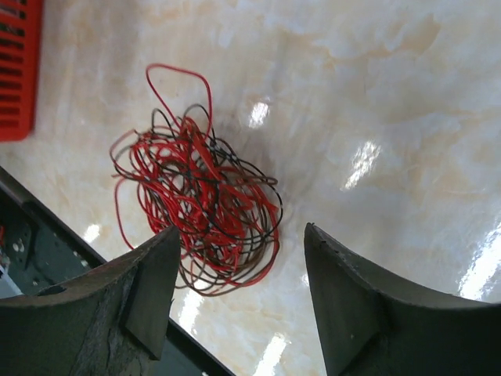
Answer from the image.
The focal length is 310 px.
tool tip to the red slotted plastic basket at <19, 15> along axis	27.9cm
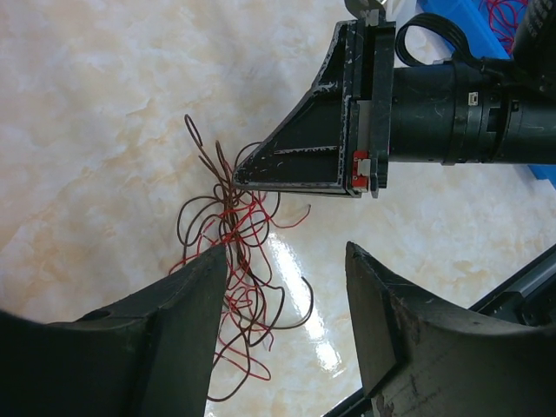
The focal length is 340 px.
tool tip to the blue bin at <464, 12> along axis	34.5cm
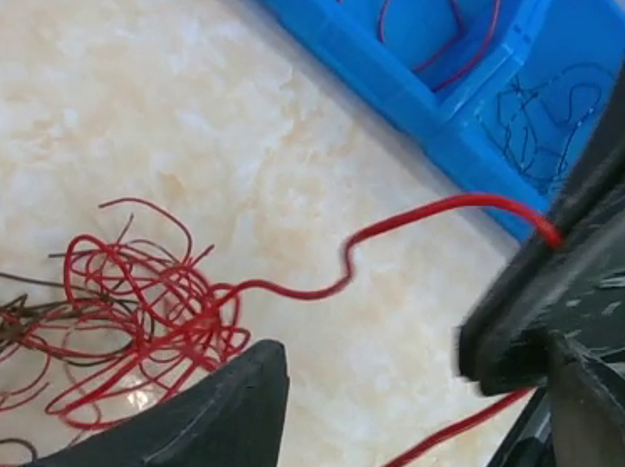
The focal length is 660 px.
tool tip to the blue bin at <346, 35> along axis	34.3cm
